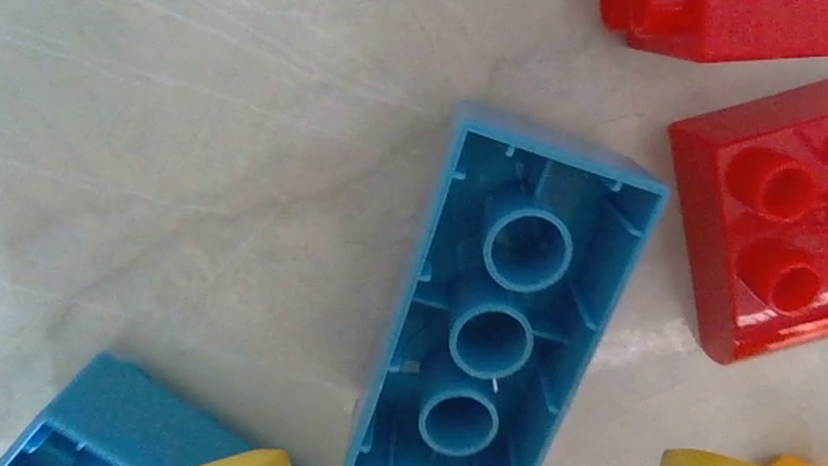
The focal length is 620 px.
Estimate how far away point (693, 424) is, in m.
0.132
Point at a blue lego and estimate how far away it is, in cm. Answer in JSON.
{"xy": [477, 381], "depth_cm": 10.1}
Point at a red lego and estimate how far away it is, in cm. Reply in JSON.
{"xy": [800, 180], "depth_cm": 8.9}
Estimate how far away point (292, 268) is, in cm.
11.4
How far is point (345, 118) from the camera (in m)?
0.104
